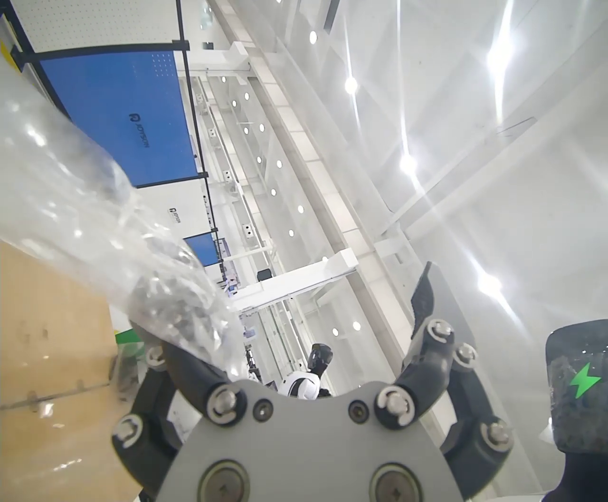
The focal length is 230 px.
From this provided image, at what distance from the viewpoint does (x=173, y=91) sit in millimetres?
1875

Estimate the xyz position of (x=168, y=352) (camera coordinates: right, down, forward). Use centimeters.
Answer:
(-4.6, 3.3, 7.2)

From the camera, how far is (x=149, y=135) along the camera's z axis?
209.7cm

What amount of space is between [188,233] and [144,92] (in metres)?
2.096

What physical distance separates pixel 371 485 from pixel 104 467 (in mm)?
274

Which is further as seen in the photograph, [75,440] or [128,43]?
[128,43]

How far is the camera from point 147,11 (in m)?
1.363

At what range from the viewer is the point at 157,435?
63mm

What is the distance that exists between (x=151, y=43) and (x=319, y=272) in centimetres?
419.7

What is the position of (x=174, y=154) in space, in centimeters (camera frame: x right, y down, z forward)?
(-145.9, -103.1, 237.5)

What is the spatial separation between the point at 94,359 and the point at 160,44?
7.532 feet

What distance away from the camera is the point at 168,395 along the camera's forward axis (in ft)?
0.256

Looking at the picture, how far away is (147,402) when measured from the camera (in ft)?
0.234

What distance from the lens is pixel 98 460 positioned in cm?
17.3

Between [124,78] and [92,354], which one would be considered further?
[124,78]

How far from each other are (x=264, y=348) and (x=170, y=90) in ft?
20.800

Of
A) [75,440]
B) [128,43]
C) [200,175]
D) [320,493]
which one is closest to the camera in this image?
[320,493]

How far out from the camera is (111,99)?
1.711m

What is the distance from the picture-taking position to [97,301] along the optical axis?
10.64 inches

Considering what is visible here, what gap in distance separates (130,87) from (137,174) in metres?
0.924

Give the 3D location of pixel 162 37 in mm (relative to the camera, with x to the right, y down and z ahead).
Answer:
(-1087, -1563, 1531)

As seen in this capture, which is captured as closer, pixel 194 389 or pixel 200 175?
pixel 194 389

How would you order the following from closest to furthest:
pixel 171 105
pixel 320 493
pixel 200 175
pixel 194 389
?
1. pixel 320 493
2. pixel 194 389
3. pixel 171 105
4. pixel 200 175
